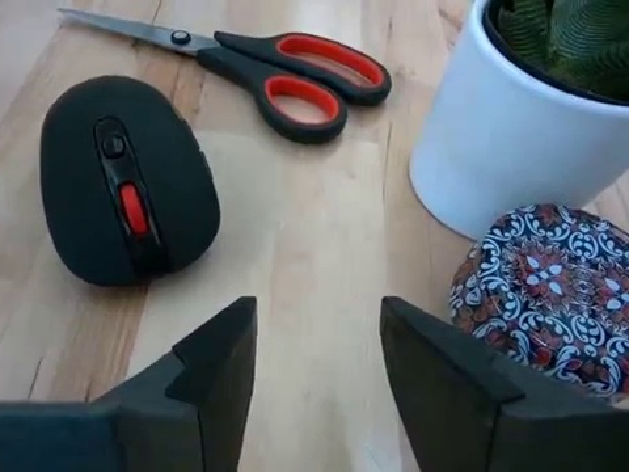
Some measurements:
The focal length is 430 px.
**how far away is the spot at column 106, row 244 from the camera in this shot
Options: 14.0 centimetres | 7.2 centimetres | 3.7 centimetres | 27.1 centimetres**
14.0 centimetres

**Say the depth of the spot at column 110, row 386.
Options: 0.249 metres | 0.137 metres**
0.137 metres

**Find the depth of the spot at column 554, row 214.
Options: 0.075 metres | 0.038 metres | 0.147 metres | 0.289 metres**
0.147 metres

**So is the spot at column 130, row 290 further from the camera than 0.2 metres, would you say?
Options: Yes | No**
No

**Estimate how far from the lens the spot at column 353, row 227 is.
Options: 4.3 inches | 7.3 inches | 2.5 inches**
7.3 inches

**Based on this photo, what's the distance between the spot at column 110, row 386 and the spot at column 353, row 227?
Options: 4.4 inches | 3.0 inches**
4.4 inches

